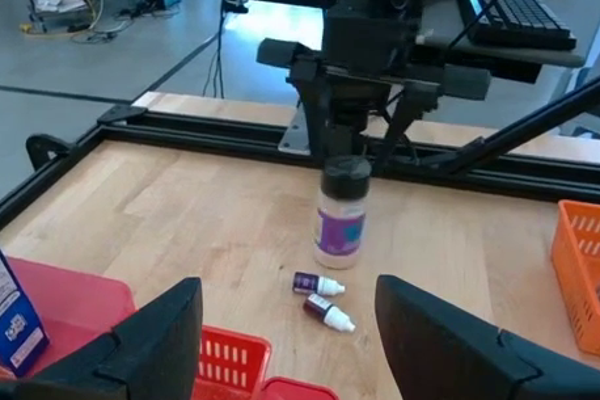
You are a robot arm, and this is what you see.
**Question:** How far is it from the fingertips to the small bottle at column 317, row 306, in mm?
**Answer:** 282 mm.

